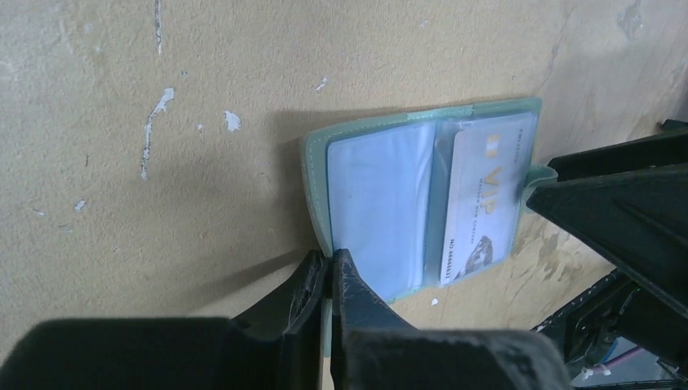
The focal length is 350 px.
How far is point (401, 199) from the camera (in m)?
0.163
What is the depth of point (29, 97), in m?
0.093
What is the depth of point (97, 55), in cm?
9.7
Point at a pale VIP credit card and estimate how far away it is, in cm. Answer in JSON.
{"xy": [493, 141], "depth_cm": 17.5}
